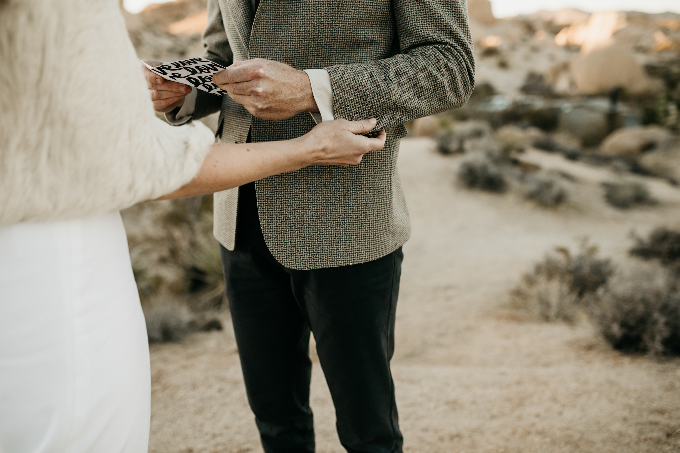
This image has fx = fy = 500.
length estimate for the white shirt cuff located at [321, 94]:
8.3 centimeters
the folded paper note maximum length:
14.8 centimeters
depth to the folded paper note:
82.5 centimeters
